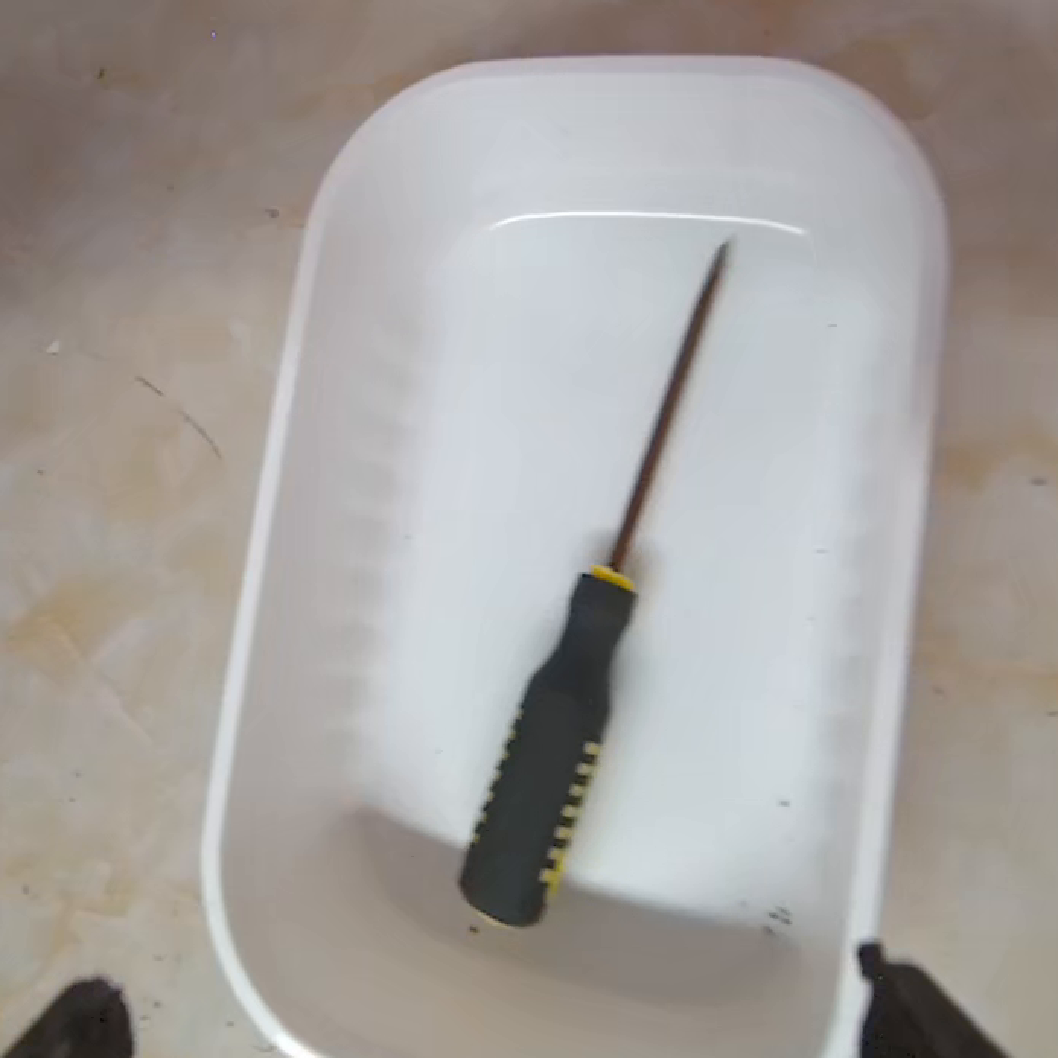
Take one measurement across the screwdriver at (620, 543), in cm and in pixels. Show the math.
Actual size ~ 19.1 cm
Edges: (495, 920), (720, 244)
Size in the image = sqrt((720 - 495)**2 + (920 - 244)**2) = 712 px
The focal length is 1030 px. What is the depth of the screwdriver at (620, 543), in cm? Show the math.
Depth = focal length * actual size / size in the image = 1030 * 19.1 / 712 = 27.6 cm
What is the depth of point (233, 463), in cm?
36.4
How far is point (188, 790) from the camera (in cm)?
34.9
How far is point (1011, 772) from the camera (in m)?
0.262
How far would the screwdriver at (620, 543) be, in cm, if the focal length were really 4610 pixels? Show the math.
Depth = focal length * actual size / size in the image = 4610 * 19.1 / 712 = 123.7 cm
